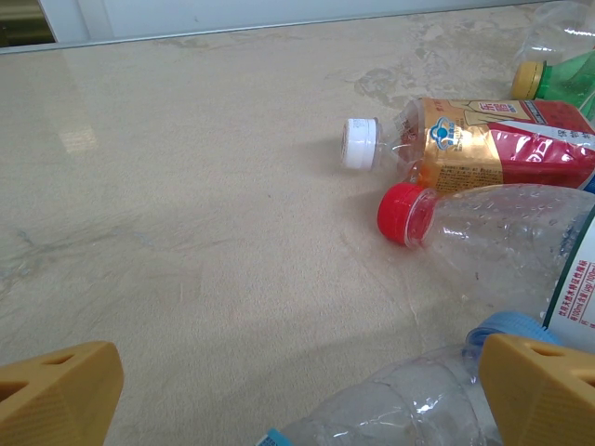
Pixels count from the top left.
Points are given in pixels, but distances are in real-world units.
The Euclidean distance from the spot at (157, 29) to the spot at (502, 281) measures 0.482 m.
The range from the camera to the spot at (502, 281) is 0.146 m.
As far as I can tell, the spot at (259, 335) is 0.167 m from the camera.
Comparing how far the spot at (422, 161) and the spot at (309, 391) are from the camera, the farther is the spot at (422, 161).
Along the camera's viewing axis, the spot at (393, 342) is 0.168 m out.
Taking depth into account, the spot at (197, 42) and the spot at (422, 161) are 0.280 m apart.
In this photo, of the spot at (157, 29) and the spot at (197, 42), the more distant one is the spot at (157, 29).
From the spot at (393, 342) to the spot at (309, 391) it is 0.046 m.
